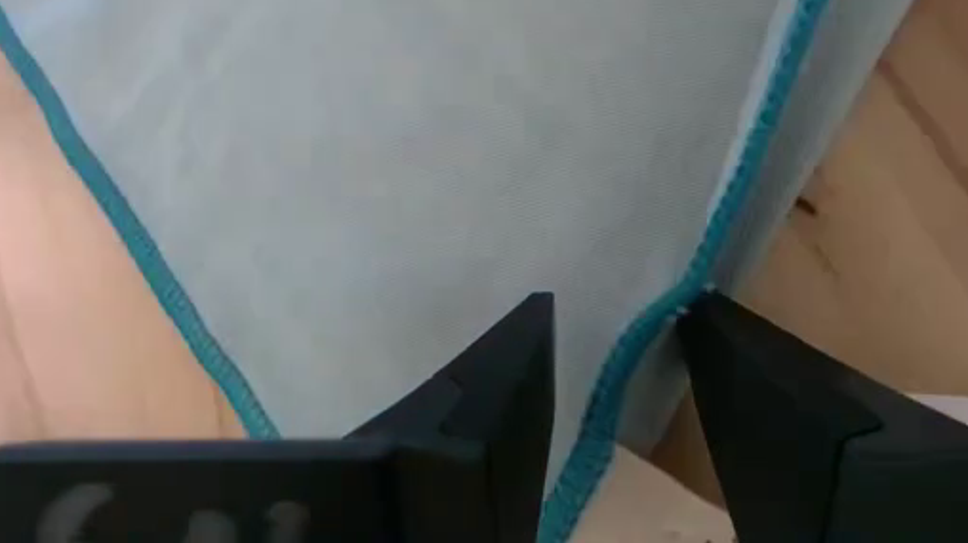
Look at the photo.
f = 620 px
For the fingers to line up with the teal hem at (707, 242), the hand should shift 16 mm right.
